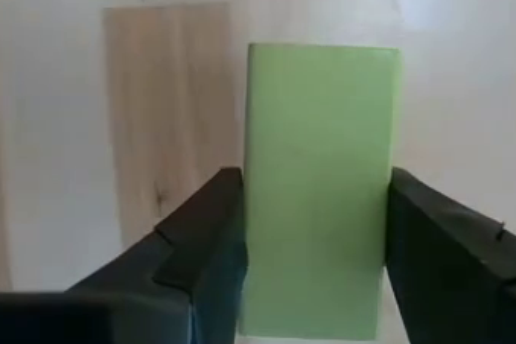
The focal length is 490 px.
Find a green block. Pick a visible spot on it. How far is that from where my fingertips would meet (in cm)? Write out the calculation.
Where the fingertips would meet: pixel (312, 188), depth ~ 10.9 cm
Green block: pixel (324, 89), depth ~ 9.4 cm
Ahead = object depth - fingertip depth = 9.4 - 10.9 = -1.5 cm
Right of the fingertips ~ 0.1 cm
Down from the fingertips ~ -2.1 cm
Distance = sqrt(ahead**2 + right**2 + down**2) = sqrt((-1.5)**2 + 0.1**2 + (-2.1)**2) = 2.6 cm
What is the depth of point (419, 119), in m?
0.154
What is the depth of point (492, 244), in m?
0.069
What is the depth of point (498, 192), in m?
0.157
